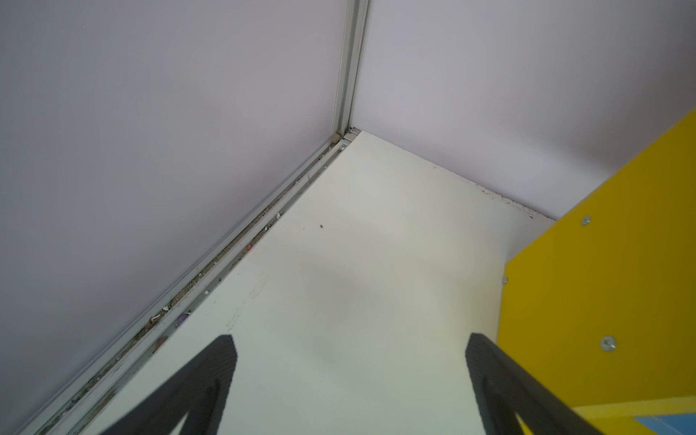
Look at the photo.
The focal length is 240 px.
What is the true 3D distance from the spot at pixel (x=226, y=343) to the spot at pixel (x=415, y=318) (inches)?
Answer:
10.1
Find the distance between the spot at pixel (x=226, y=343) and the camera. [inches]
Answer:
3.6
Give the depth of the spot at pixel (x=413, y=282) relative to the camera. [inches]
Answer:
12.9
Straight-line distance, the spot at pixel (x=413, y=282) to the spot at pixel (x=493, y=103) (inches)?
Answer:
12.6
Quick one: depth of the spot at pixel (x=376, y=117) (inches)?
Answer:
21.0
Find the distance between the spot at pixel (x=512, y=147) and the camera. [inches]
Answer:
17.3
Judging from the image, how far is the spot at pixel (x=376, y=117) from the spot at pixel (x=512, y=147) (inches)?
Answer:
10.6
Tell me the distance between the camera and the spot at pixel (x=493, y=103). [inches]
Answer:
16.3
